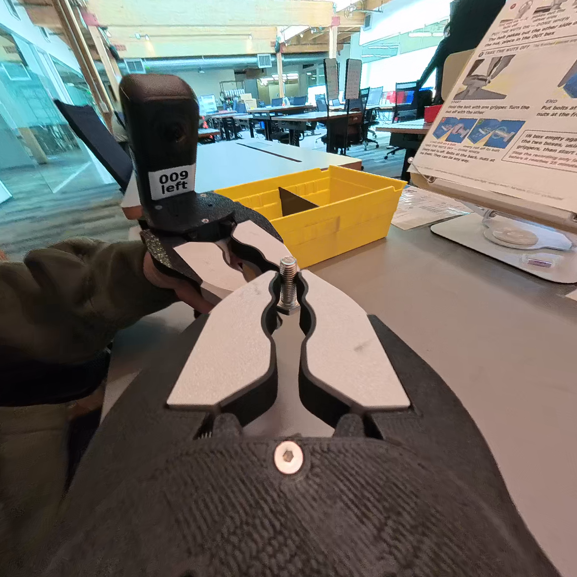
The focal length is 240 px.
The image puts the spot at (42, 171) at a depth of 412.7 centimetres.
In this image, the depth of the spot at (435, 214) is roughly 53.9 centimetres.
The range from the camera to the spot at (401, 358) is 7.7 centimetres.
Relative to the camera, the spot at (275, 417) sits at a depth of 22.0 centimetres.
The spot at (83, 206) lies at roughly 331.2 centimetres from the camera.
